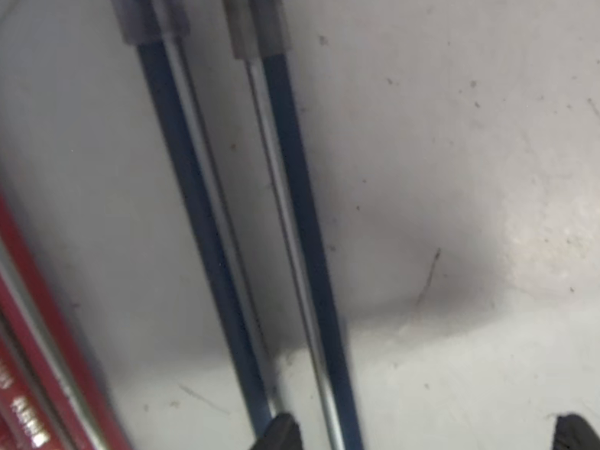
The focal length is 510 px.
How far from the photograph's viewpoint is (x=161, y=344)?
12.4cm

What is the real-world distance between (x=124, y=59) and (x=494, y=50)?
2.67 inches

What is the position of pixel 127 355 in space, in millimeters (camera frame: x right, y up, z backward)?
(-34, -25, -126)

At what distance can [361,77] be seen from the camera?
97 millimetres

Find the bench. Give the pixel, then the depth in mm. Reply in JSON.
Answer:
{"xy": [509, 176], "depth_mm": 100}

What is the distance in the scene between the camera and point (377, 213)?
10.7 cm

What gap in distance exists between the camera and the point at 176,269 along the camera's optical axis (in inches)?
4.59

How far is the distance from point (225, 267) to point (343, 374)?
0.035 m

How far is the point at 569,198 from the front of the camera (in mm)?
101

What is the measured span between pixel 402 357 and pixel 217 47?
7.3 centimetres

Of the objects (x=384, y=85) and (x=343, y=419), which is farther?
(x=343, y=419)

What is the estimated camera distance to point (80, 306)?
0.122 metres

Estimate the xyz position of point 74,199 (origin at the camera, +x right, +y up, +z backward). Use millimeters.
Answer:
(-41, 6, -113)

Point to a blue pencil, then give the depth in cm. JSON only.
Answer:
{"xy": [309, 256], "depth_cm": 11.2}

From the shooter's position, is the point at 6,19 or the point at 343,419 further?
the point at 343,419

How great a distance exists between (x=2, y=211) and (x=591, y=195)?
0.381 feet

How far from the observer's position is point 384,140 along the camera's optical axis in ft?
0.330

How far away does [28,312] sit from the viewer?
0.119 m
